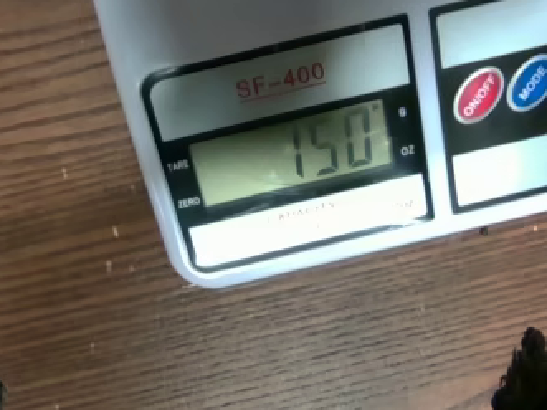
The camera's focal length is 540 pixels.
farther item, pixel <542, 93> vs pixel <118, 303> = pixel <118, 303>
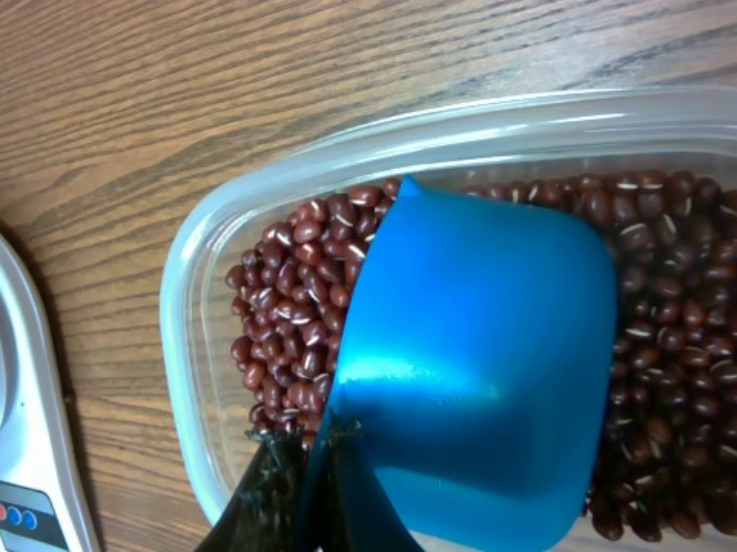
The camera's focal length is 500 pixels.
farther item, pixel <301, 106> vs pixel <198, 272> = pixel <301, 106>
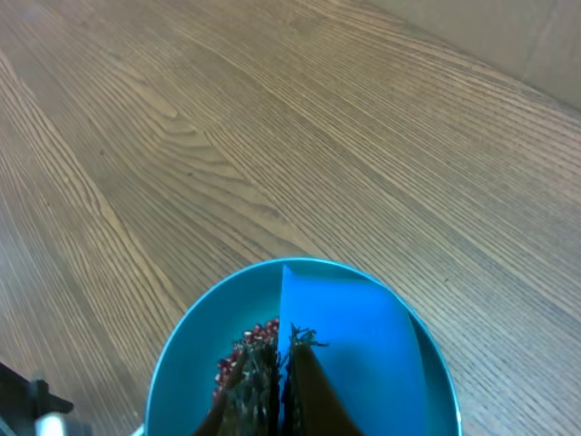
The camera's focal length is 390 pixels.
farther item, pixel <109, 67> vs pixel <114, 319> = pixel <109, 67>
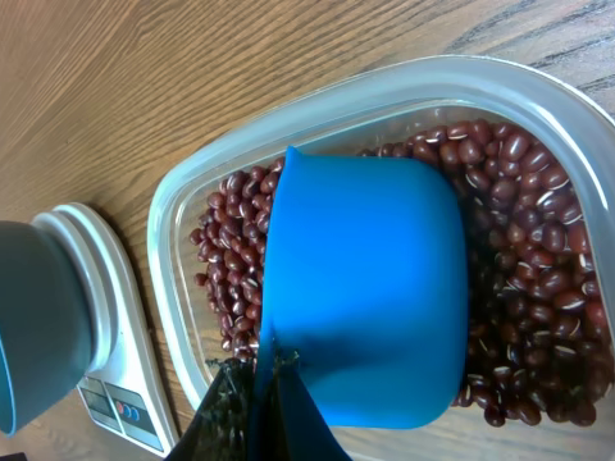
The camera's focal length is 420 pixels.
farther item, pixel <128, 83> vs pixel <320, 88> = pixel <128, 83>
